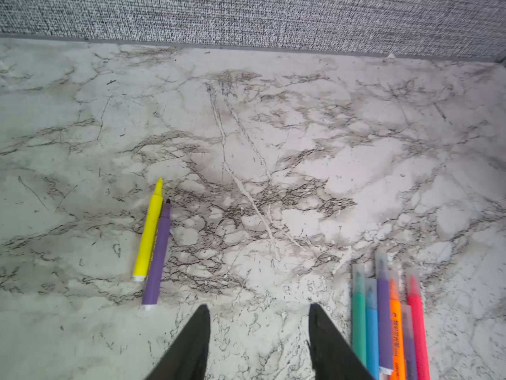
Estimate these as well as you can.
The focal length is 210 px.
| lateral correction for the purple pen at pixel column 158, row 256 | Left. |
| the yellow pen at pixel column 149, row 233 from gripper fingertips | 20.6 cm. |
